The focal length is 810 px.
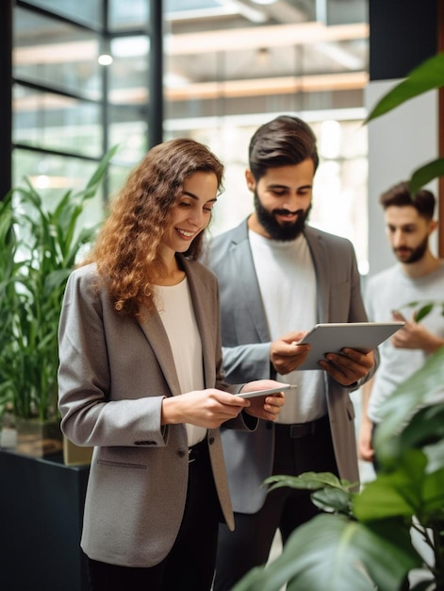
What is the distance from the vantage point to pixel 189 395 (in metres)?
1.56

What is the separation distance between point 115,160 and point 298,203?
3.41 metres

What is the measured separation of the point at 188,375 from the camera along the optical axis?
1735mm

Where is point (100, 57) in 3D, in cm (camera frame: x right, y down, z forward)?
(-79, -155, 527)

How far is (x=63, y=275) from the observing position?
8.60 ft

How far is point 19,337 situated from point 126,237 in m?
1.22

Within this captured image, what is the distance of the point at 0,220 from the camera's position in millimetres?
2951

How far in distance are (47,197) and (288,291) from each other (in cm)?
256

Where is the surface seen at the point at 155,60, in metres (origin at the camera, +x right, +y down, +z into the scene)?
(-0.46, -1.60, 5.52)

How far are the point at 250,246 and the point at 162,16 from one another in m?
3.71

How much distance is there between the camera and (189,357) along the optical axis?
5.75ft

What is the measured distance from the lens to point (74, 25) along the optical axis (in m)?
4.93

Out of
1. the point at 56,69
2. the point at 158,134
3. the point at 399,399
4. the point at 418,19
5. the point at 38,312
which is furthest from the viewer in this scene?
the point at 158,134

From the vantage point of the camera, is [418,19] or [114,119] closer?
[418,19]

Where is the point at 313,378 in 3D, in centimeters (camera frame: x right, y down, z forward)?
(25, 22, 219)

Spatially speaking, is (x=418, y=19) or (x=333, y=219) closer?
(x=418, y=19)

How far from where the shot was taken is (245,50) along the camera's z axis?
1007 cm

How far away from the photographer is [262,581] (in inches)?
31.2

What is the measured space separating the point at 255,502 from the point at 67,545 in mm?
815

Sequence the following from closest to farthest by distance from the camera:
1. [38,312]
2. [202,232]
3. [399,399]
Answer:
1. [399,399]
2. [202,232]
3. [38,312]

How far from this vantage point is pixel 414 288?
10.5ft

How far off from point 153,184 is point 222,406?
0.50 m

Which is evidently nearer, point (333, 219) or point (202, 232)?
point (202, 232)
